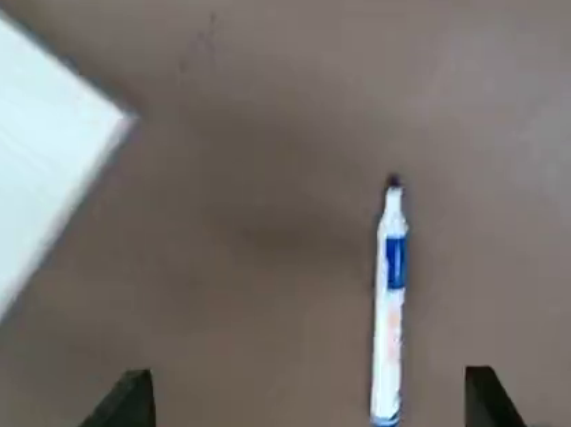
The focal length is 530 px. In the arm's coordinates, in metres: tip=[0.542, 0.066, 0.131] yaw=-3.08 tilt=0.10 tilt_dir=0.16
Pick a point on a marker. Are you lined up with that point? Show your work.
Marker: at (387, 306)
Spot straight below the gripper: (352, 259)
Gap right in the image ≈ 0.019 m
Gap up in the image ≈ -0.021 m
Image right, in the arm's axes = (cos(yaw), sin(yaw)) = (cos(-3.08), sin(-3.08)) = (-0.998, -0.062)
Image up, in the arm's axes = (-sin(yaw), cos(yaw)) = (0.062, -0.998)
Move = gap right × image right + gap up × image up = 0.019 × (-0.998, -0.062) + (-0.021) × (0.062, -0.998) = (-0.020, 0.020) m
Target = tip + move = (0.542, 0.066) + (-0.020, 0.020) = (0.522, 0.086) m
Distance to move = √((-0.020)² + 0.020²) = 0.028 m
Lined up (within 0.02 m)? 0.028 ≥ 0.02, so no
